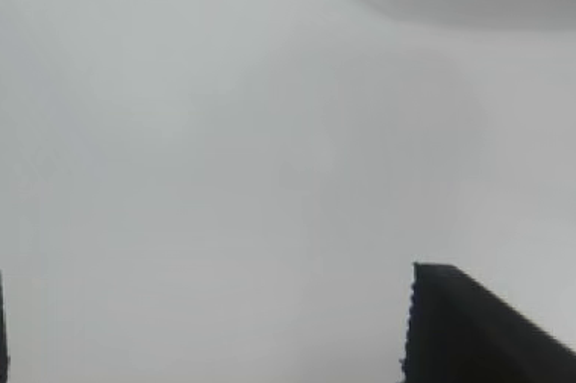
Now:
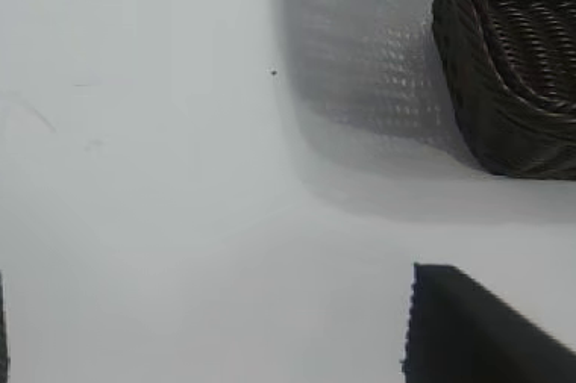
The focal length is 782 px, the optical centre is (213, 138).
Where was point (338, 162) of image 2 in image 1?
out of view
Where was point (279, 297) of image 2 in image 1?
[302, 120]
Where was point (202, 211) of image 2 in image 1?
[215, 14]
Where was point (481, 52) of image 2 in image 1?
out of view
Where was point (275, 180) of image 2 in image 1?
out of view
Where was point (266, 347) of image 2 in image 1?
[284, 178]
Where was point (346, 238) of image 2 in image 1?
[384, 49]
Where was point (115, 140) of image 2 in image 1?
out of view
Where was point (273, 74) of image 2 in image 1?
out of view
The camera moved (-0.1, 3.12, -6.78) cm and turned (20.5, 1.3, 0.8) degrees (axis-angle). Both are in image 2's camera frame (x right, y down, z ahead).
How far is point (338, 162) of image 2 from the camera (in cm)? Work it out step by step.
Match in image 1: out of view, so can't triangulate
Depth by eye ≈ 43.5 cm
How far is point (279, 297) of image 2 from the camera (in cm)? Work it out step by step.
Match in image 1: (302, 120)
Lens distortion: small
Corrected for the turn = (302, 120) rotated by (-20.5, -1.3, -0.8) degrees = (290, 408)
Disparity in y = 408 − 297 = 111 px
Pixels from centre = 408 − 138 = 270 px
Depth = (focal length × move down − pixels from centre × move ahead) ÷ disparity = (782 × 3.12 − 270 × (-6.78)) ÷ 111 = (2439.84 − (-1830.6)) ÷ 111 = 4270.44 ÷ 111 = 38.5 cm
